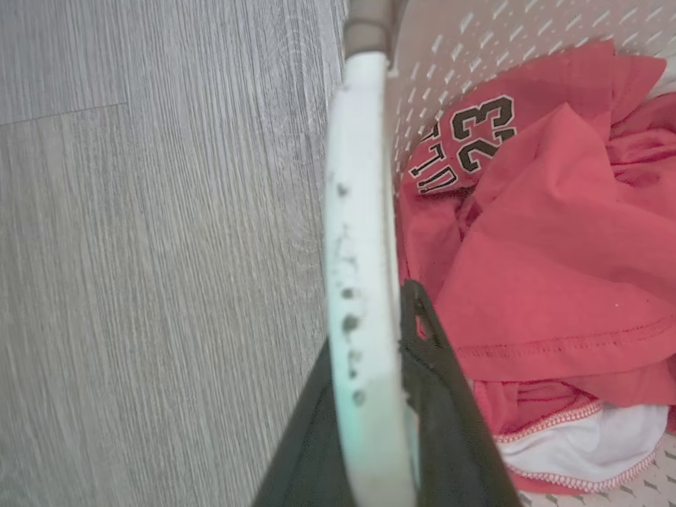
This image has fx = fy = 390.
Question: Is the spot at x=556, y=172 less than 0.09 m out from the lens? Answer yes or no.
Answer: no

Question: Say the depth of the spot at x=123, y=318.
Answer: around 0.252 m

Question: Report the depth difference of the spot at x=218, y=16 with respect to the spot at x=673, y=86.
Answer: around 0.078 m

Question: depth of the spot at x=268, y=12
Answer: around 0.238 m

Question: What's the camera depth reading for the spot at x=9, y=84?
Answer: around 0.258 m

Question: what is distance of the spot at x=200, y=386 to the camera
Answer: around 0.248 m

